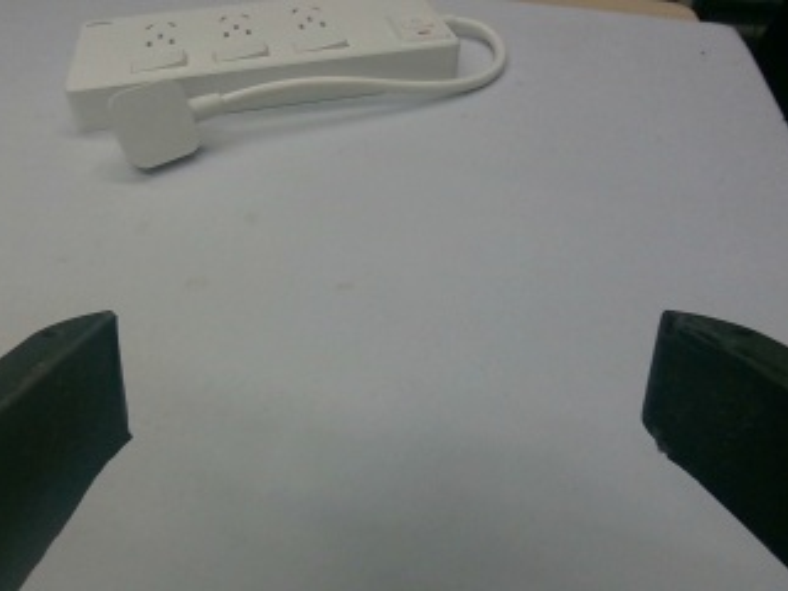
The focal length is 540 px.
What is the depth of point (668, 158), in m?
0.261
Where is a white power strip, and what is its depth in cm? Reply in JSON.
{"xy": [230, 48], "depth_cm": 29.3}
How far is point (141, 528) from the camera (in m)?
0.150
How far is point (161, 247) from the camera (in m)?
0.226
